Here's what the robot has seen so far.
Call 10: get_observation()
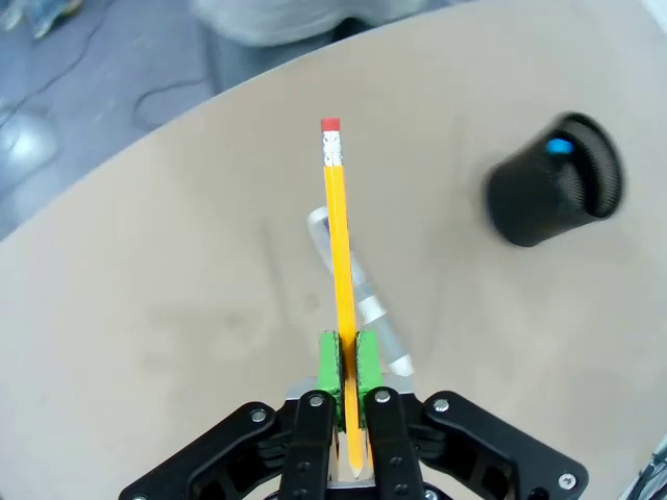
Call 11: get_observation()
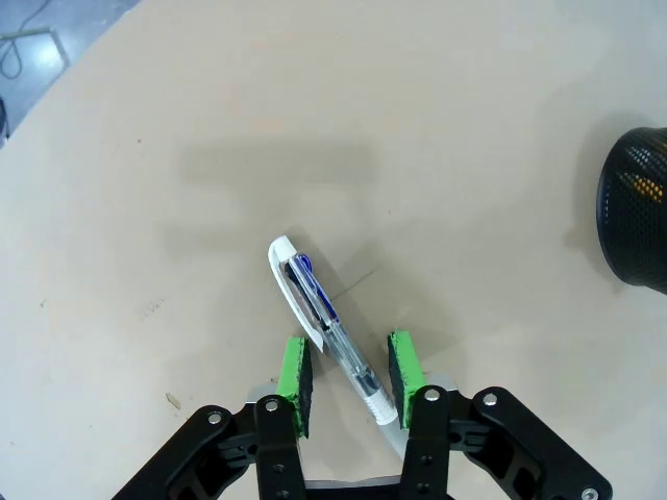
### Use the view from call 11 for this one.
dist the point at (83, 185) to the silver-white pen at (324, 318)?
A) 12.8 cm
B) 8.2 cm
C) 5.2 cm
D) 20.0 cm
A

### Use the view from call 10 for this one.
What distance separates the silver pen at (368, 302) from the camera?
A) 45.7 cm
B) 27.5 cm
B

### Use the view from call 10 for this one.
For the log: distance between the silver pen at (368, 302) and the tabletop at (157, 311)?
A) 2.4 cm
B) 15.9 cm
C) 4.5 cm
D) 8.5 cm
B

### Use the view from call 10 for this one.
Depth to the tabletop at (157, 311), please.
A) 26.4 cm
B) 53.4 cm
A

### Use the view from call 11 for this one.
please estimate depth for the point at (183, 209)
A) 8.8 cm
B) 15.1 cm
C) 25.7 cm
B

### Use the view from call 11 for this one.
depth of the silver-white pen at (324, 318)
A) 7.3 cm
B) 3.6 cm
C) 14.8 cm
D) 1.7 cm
C

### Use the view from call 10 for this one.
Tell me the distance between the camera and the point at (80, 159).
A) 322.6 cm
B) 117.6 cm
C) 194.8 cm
B

